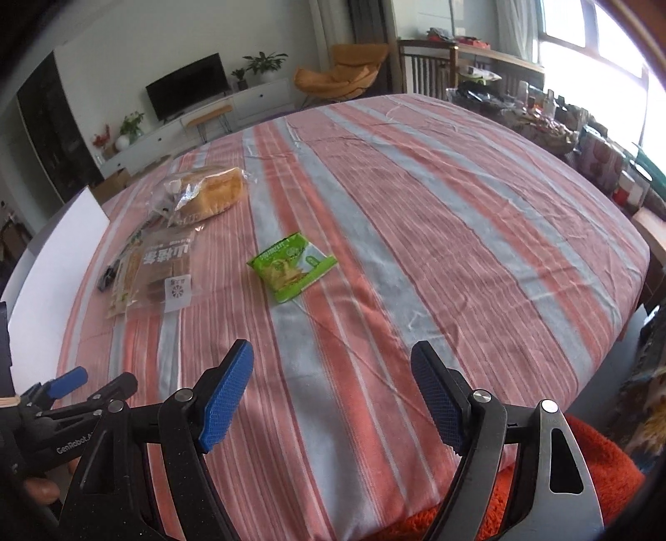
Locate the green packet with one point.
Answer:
[291,266]

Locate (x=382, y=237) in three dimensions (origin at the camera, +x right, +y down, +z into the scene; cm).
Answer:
(4.9, -3.5, 23.1)

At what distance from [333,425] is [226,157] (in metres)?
0.489

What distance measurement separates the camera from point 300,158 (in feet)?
1.196

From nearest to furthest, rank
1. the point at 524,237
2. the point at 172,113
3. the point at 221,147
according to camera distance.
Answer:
the point at 524,237 < the point at 221,147 < the point at 172,113

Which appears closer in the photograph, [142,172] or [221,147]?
[221,147]

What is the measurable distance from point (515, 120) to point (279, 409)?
0.857 metres

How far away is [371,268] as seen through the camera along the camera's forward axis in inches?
8.22

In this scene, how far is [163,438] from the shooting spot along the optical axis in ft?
0.167

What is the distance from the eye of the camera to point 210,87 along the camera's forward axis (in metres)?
2.057

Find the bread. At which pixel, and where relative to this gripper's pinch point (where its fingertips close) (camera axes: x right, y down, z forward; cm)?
(207, 194), offset (-14.1, -13.1, 13.2)

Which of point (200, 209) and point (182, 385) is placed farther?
point (200, 209)

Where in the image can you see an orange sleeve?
(607, 467)

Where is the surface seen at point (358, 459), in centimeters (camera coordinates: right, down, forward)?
(1.7, 10.6, 12.0)

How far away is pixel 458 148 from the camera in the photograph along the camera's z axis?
0.334 meters

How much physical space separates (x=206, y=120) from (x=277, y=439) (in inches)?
112.80

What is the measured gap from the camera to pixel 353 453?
123 millimetres

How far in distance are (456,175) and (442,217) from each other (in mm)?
97

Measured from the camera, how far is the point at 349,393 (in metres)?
0.147

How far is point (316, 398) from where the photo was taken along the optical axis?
0.487 ft

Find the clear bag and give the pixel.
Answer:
(166, 266)
